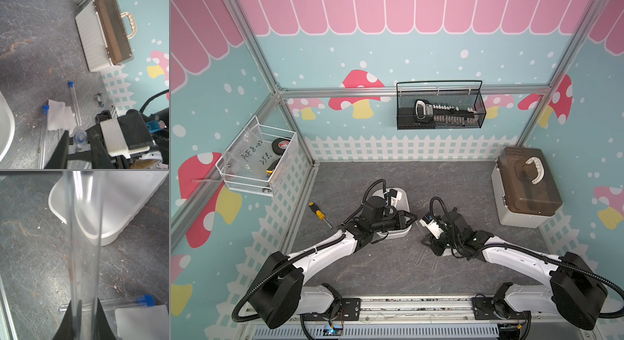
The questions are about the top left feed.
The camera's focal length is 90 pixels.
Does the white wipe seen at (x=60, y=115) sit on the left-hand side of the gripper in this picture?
yes

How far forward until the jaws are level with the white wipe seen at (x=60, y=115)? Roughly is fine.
roughly 6 in

